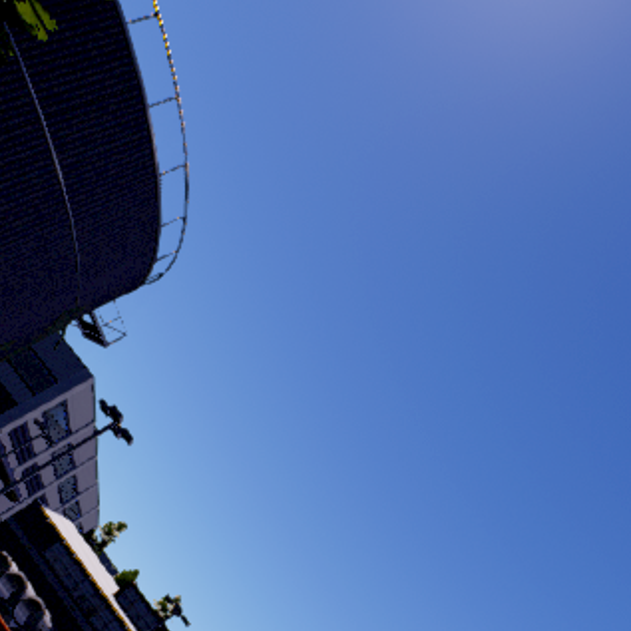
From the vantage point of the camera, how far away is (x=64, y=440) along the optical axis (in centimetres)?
5142

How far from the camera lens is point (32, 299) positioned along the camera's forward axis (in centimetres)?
1938

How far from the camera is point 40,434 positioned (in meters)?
43.4

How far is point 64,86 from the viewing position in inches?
665

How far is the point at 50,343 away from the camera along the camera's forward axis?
47.5 m

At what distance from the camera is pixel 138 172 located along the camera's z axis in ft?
63.6

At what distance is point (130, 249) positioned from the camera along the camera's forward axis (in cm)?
2123

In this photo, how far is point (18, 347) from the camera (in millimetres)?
22544
